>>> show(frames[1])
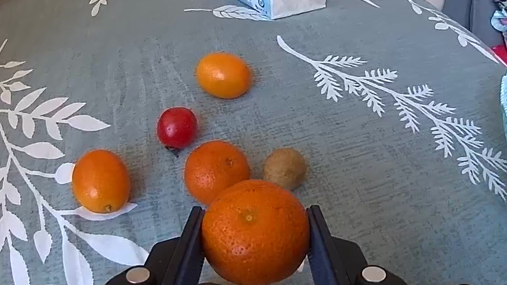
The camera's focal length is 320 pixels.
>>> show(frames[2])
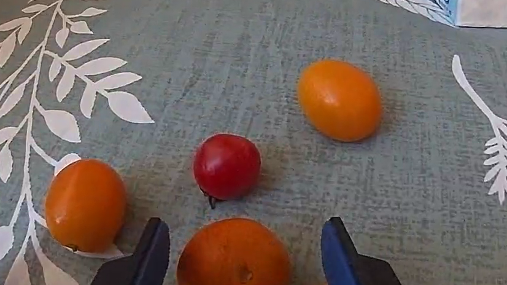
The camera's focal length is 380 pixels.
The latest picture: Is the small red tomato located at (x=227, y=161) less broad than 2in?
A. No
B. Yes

B.

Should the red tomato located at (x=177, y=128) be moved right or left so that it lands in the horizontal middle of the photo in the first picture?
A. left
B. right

B.

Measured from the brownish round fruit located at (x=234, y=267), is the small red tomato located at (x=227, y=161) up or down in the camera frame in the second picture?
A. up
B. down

A.

